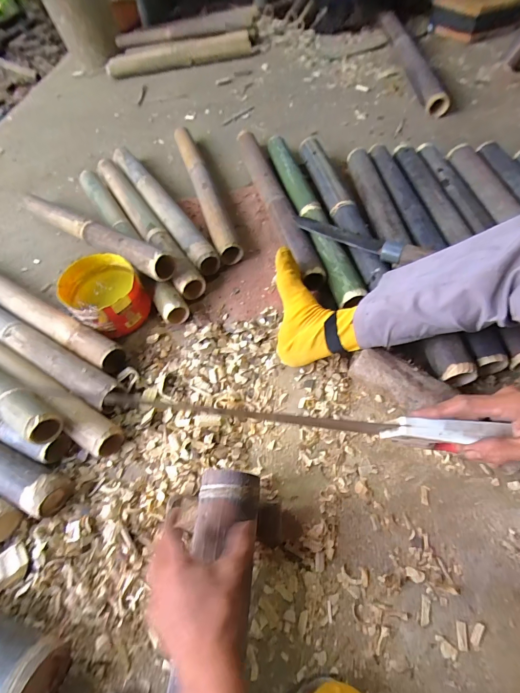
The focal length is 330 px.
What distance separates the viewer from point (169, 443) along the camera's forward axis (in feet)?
1.743

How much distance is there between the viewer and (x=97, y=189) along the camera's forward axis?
2.860ft

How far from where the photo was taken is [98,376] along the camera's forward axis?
22.56 inches

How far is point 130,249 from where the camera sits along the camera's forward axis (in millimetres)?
645

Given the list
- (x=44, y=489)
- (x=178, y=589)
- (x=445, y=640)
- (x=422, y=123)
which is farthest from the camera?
(x=422, y=123)

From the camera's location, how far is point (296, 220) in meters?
0.712

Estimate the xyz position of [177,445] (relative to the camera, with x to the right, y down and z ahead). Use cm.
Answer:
(-13.2, 15.8, 52.6)

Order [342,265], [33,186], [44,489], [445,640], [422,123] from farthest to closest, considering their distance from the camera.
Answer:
[33,186]
[422,123]
[342,265]
[44,489]
[445,640]

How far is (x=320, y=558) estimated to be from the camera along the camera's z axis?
1.457 ft

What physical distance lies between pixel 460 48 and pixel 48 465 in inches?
62.85

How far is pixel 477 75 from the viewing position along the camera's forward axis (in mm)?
987

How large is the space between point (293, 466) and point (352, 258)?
40.5cm

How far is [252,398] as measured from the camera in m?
0.576

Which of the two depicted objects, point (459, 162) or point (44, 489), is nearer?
point (44, 489)

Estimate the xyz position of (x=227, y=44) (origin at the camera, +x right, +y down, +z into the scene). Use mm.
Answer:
(-154, -1431, 1559)

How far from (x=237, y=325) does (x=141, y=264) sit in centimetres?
21.9

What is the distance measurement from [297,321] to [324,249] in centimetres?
19.6

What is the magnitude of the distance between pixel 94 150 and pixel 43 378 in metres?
0.984

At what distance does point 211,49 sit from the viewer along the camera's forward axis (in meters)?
1.589

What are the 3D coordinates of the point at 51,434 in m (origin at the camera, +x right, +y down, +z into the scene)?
(-0.315, 0.133, 0.496)

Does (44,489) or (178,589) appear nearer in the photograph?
(178,589)

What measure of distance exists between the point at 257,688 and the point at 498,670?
0.896ft
